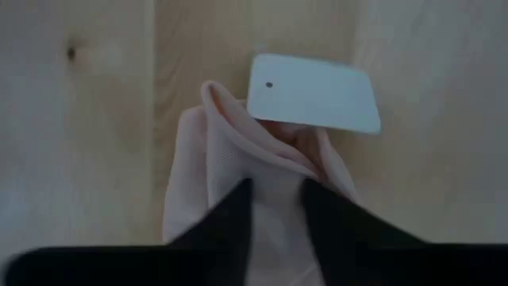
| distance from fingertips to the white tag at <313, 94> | 4 centimeters |
